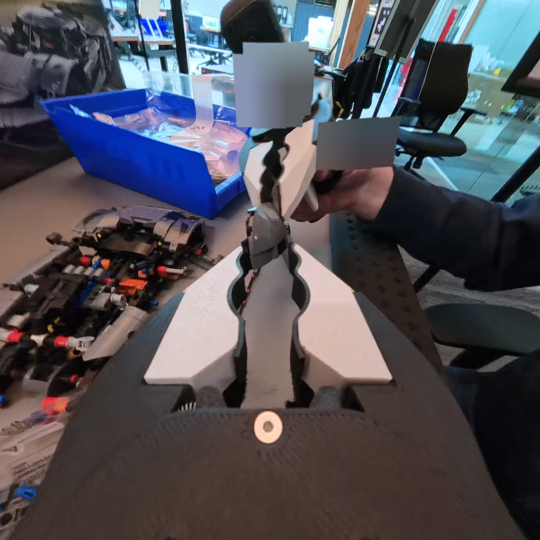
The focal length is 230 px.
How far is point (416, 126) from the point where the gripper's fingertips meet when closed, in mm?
2503

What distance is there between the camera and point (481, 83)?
271.1cm

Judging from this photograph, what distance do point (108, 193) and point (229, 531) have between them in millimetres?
449

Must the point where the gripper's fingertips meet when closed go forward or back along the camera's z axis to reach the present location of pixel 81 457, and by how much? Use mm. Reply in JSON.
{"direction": "back", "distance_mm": 104}

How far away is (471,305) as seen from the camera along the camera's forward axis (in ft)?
1.351

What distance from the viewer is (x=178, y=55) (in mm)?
1133

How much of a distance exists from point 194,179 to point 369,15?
442.2 centimetres

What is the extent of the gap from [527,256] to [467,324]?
0.149m

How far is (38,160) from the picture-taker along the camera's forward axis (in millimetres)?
382

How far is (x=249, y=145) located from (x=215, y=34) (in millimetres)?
5610

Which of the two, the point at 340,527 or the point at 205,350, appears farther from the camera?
the point at 205,350

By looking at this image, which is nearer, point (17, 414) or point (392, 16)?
point (17, 414)

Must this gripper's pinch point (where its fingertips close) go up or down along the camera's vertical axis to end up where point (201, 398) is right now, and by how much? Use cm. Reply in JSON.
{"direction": "down", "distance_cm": 4.8}

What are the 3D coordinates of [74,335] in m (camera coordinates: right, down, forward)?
(-0.155, 0.052, 0.180)

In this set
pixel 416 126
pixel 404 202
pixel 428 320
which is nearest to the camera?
pixel 404 202

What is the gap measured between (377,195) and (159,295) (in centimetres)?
28.1

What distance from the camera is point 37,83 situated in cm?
35.6

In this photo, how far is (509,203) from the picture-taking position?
1468 mm

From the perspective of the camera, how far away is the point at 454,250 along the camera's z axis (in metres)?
0.298

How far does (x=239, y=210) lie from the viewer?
37.8 centimetres

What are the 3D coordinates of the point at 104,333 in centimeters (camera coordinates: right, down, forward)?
(-12.0, 4.6, 16.5)

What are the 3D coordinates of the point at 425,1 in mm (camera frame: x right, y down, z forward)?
(774, -1339, 1131)

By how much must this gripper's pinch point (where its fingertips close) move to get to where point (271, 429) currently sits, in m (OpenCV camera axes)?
(0.000, 0.052, -0.100)

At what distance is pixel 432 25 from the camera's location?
3505 mm

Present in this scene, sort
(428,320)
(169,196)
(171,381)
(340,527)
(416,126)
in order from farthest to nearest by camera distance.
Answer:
(416,126)
(428,320)
(169,196)
(171,381)
(340,527)

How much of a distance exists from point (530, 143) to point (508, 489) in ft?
14.202

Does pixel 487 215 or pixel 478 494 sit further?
pixel 487 215
